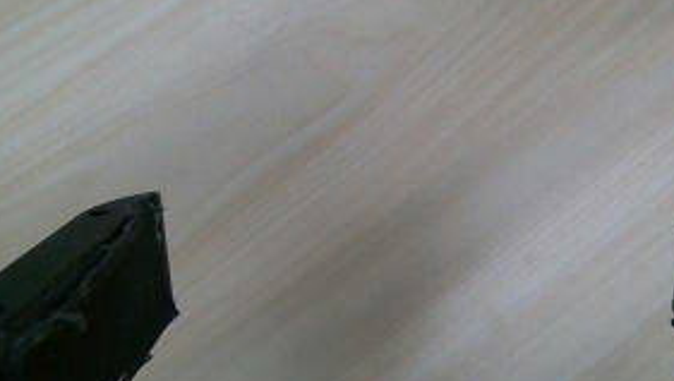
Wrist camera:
1. Between pixel x=303, y=291 and pixel x=202, y=279, what's the distance? (in cm) Reply in plain English.
It comes to 3.4 cm.
2. Give the depth of pixel x=164, y=128 relative to the camera. (in cm) Reply in plain English.
18.0 cm.
3. How far is pixel x=202, y=224 from where the picture was taken? (in cm) Reply in plain English.
The depth is 17.7 cm.
4. What's the range from the camera to pixel x=303, y=212? (in cm) Reply in plain English.
About 17.7 cm from the camera.
